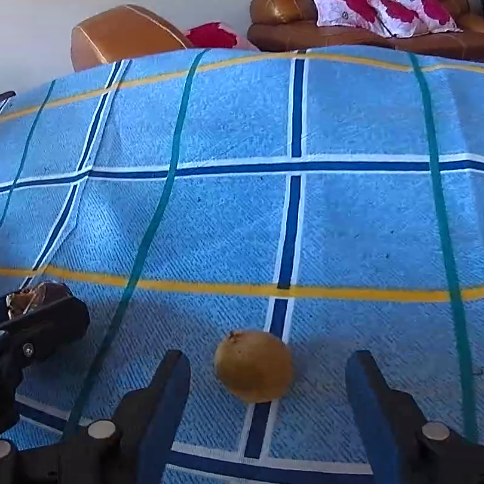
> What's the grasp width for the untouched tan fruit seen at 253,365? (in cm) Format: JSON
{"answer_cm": 2.9}
